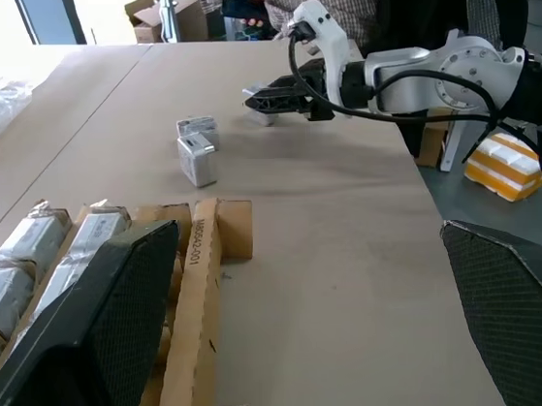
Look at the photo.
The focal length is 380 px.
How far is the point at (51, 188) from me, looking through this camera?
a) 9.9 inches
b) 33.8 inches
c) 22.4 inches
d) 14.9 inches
d) 14.9 inches
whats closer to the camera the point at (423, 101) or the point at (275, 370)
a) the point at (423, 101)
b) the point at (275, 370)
b) the point at (275, 370)
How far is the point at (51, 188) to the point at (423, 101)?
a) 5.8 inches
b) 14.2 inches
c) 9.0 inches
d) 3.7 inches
b) 14.2 inches
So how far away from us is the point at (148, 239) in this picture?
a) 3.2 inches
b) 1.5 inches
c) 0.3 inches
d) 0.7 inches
a) 3.2 inches
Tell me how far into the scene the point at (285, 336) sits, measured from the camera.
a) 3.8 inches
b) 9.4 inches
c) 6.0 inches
b) 9.4 inches
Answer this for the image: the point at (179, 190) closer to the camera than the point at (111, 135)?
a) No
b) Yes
b) Yes
